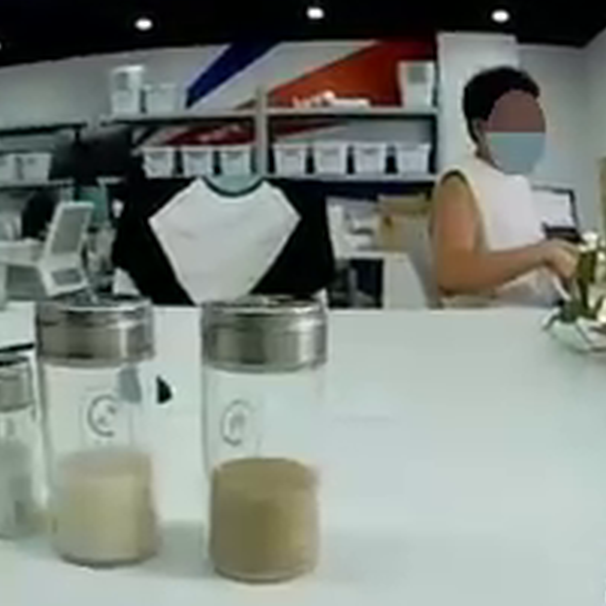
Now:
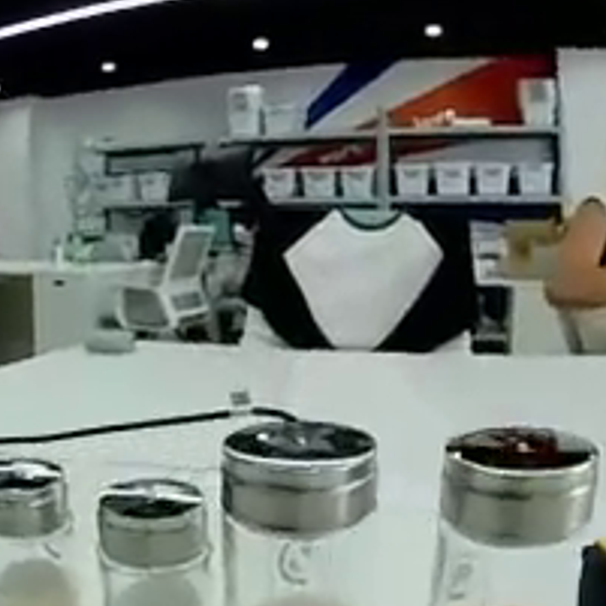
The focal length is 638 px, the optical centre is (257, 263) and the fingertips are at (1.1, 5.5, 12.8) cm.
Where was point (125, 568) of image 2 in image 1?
out of view
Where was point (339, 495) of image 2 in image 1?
[119, 331]
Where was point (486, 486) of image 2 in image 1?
[230, 323]
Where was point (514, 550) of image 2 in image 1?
[256, 377]
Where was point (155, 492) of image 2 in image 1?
out of view
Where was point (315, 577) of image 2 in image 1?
[120, 431]
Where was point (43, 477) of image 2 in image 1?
out of view
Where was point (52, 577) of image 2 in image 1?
out of view
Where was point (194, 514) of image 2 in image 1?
[21, 368]
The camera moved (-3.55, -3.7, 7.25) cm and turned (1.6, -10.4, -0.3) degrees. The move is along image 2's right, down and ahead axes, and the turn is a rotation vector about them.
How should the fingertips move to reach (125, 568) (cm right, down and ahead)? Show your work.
Same point in image 1: out of view, so can't triangulate
Estimated depth ~ 22.1 cm
Right of the camera ~ -5.1 cm
Down from the camera ~ 11.7 cm
From the fingertips = (right, down, depth) - fingertips = (-5.1, 11.7, 22.1) - (1.1, 5.5, 12.8) = (-6.2, 6.2, 9.3) cm
Would the fingertips close on that exact spot? no
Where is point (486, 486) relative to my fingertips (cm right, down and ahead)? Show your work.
Same point in image 1: (230, 323)
Lens distortion: too large to triangulate
Estimated depth ~ 17.7 cm
Right of the camera ~ 7.0 cm
Down from the camera ~ 6.8 cm
From the fingertips = (right, down, depth) - fingertips = (7.0, 6.8, 17.7) - (1.1, 5.5, 12.8) = (5.9, 1.3, 4.9) cm
Would the fingertips close on that exact spot? no
